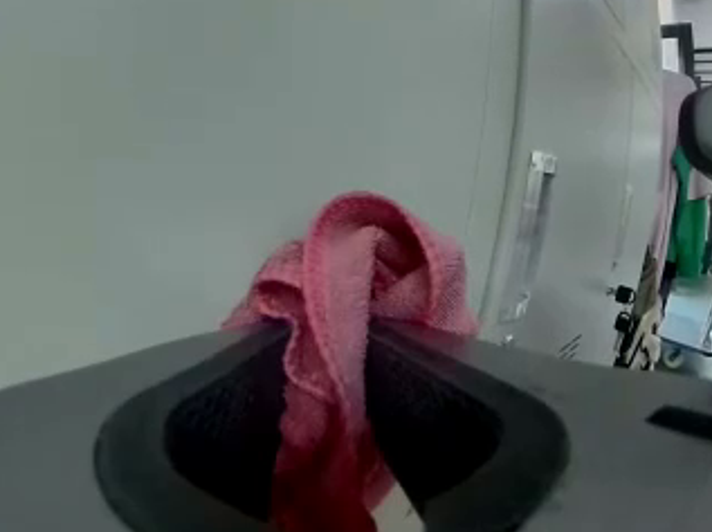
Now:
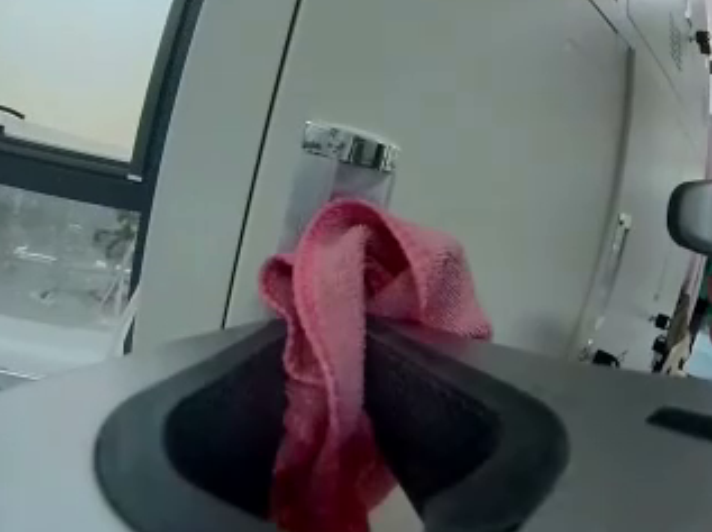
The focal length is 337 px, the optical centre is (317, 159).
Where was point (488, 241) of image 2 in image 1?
[191, 178]
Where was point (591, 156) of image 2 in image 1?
[458, 53]
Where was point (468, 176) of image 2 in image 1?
[110, 55]
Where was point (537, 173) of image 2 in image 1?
[313, 63]
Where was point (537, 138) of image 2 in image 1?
[304, 1]
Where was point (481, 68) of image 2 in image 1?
out of view
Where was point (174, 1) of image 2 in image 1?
out of view
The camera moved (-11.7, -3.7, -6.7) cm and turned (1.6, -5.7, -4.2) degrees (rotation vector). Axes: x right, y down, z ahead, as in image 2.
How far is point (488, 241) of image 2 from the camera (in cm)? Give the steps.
In image 1: (191, 178)
Lens distortion: too large to triangulate
Depth ≈ 16.4 cm
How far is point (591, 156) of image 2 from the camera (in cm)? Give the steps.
In image 1: (458, 53)
Lens distortion: too large to triangulate
Depth ≈ 20.8 cm
